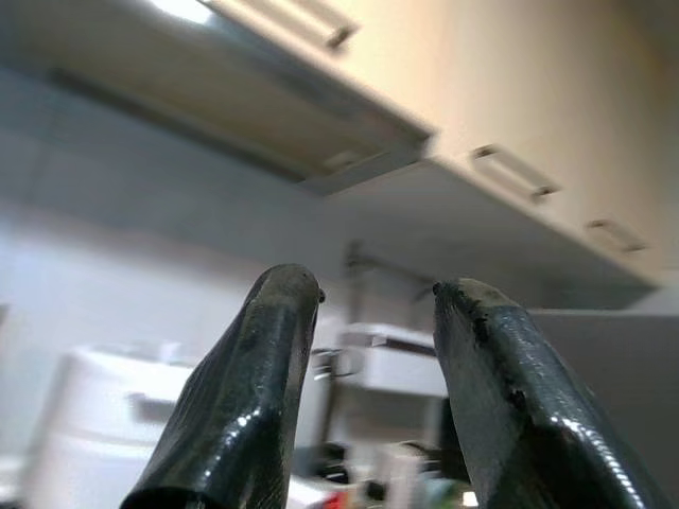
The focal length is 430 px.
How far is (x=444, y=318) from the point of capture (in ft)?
0.305

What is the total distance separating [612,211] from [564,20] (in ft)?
1.341

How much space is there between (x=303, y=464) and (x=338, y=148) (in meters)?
0.507

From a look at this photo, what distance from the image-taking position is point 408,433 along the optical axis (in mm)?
905

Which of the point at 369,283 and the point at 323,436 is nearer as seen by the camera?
the point at 323,436

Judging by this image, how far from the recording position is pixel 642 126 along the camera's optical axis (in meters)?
1.028

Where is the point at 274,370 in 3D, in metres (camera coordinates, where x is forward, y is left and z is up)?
(0.061, 0.009, -0.017)

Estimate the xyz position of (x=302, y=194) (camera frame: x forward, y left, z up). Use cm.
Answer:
(85.1, 6.9, 10.7)

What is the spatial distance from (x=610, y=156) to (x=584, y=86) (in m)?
0.164

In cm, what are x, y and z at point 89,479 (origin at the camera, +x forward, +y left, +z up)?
(42.5, 24.6, -23.0)

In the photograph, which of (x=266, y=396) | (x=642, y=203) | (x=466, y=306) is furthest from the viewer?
(x=642, y=203)

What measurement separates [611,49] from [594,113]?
19.1 cm

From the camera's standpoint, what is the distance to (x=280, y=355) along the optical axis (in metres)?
0.063

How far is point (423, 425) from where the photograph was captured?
92.8 cm

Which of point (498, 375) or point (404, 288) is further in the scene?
point (404, 288)

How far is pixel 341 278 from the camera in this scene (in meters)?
0.865

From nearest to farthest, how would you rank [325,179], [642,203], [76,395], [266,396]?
[266,396], [76,395], [325,179], [642,203]

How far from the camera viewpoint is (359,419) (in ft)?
2.782

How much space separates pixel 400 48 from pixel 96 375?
0.562 m

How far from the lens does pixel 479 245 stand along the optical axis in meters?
0.970

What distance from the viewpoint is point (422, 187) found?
742mm

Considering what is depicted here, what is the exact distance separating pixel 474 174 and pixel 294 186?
1.128 feet

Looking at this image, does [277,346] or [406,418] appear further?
[406,418]
